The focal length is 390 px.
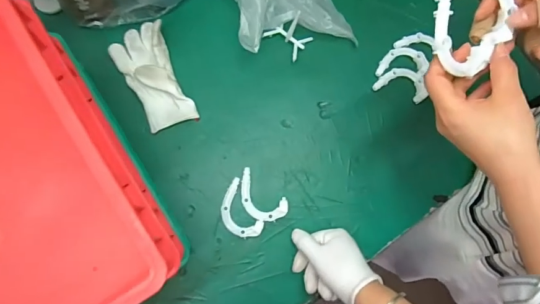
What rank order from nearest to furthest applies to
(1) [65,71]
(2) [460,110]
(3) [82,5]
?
(2) [460,110], (1) [65,71], (3) [82,5]

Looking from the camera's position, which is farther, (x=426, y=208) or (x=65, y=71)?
(x=426, y=208)

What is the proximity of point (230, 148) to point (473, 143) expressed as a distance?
32.8cm

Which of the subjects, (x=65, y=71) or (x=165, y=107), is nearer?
(x=65, y=71)

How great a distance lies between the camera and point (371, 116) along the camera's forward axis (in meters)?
0.59

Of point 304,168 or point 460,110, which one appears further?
point 304,168

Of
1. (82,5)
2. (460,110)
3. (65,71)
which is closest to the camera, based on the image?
(460,110)

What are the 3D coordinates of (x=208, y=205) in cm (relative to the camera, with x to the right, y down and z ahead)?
(-8.7, 7.6, 54.9)

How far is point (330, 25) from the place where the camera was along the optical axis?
579mm

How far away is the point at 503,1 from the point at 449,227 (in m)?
0.31

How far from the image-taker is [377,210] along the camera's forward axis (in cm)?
57.5

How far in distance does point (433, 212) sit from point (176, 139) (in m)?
0.40

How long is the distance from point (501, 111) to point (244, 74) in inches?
14.31

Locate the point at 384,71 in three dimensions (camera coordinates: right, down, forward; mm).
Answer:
(176, -125, 598)

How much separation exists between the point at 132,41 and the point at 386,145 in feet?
1.36

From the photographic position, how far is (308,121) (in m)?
0.59

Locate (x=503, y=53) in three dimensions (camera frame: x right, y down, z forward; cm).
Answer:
(21.6, -9.0, 35.7)

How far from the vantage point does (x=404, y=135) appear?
597mm

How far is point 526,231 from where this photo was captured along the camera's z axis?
1.102 ft

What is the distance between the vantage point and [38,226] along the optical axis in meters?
0.39

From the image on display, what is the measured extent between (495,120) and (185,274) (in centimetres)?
42.1

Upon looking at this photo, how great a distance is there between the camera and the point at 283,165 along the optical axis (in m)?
0.57

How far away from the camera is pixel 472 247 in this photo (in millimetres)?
499
